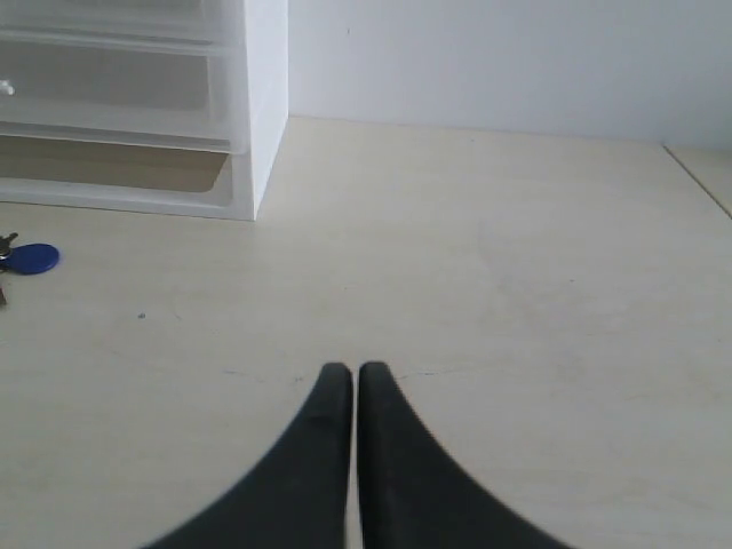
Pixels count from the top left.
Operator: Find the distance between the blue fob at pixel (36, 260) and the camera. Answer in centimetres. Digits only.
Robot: 41.1
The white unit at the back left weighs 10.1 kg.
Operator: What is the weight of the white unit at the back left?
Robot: 10.1 kg
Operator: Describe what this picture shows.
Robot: Two dark gripper fingers point over a mostly bare, pale tabletop, with a white shelf-like unit at the upper left and a small blue tag with metal pieces at the left edge.
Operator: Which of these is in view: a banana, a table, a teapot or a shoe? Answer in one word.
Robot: Table
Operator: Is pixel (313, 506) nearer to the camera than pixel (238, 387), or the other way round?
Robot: pixel (313, 506)
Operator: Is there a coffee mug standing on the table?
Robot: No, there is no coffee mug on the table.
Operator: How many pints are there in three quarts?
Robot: There are six pints in three quarts.
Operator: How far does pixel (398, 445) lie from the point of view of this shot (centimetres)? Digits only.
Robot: 8.3
